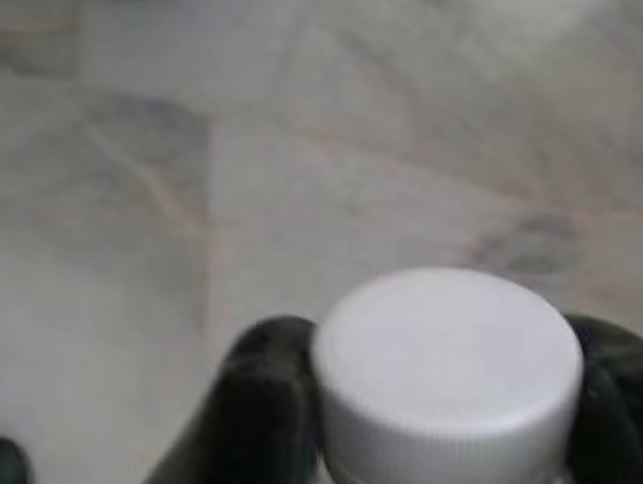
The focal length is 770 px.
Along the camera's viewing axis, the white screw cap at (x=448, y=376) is 0.076 m out.
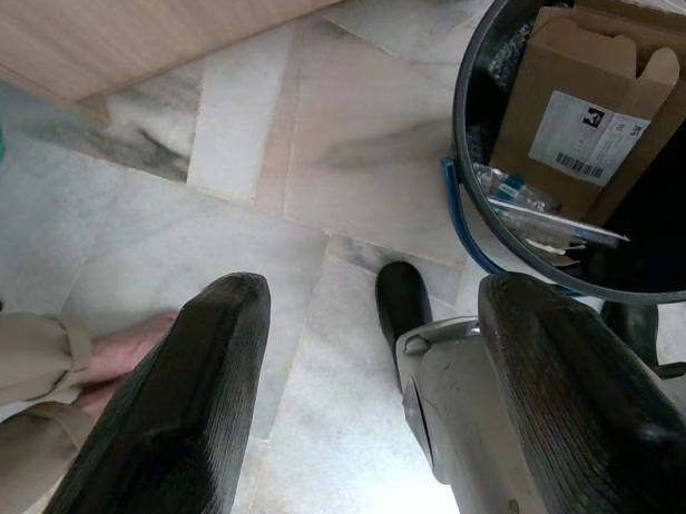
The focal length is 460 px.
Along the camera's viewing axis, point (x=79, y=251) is 0.691 m out.
